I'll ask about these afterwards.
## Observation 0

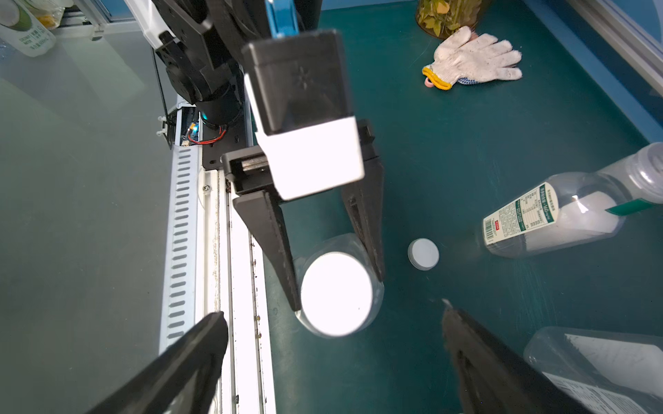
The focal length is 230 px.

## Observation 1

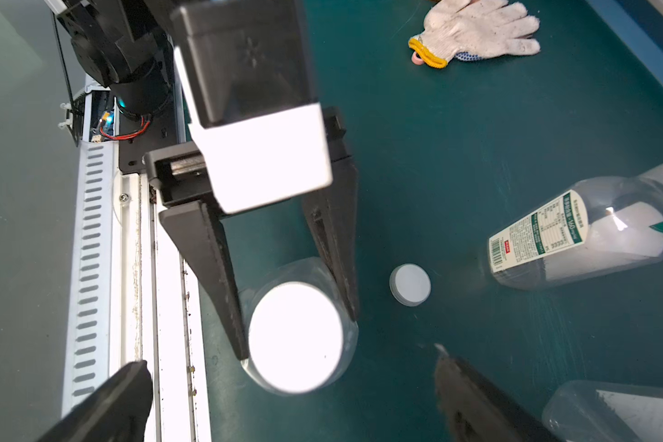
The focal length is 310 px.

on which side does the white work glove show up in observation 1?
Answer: right
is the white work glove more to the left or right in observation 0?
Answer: right
